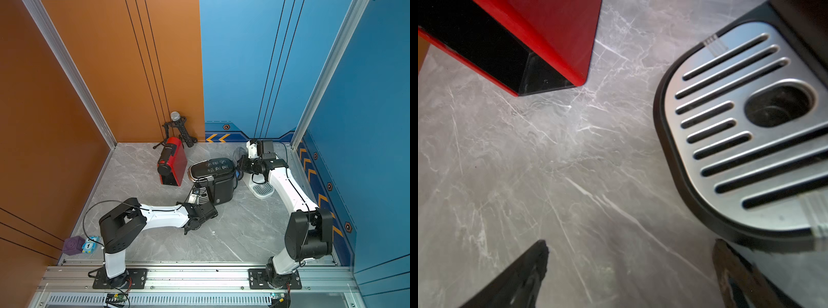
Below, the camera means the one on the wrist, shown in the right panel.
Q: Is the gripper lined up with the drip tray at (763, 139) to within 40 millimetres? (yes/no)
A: No.
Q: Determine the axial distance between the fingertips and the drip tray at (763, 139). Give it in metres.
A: About 0.011 metres.
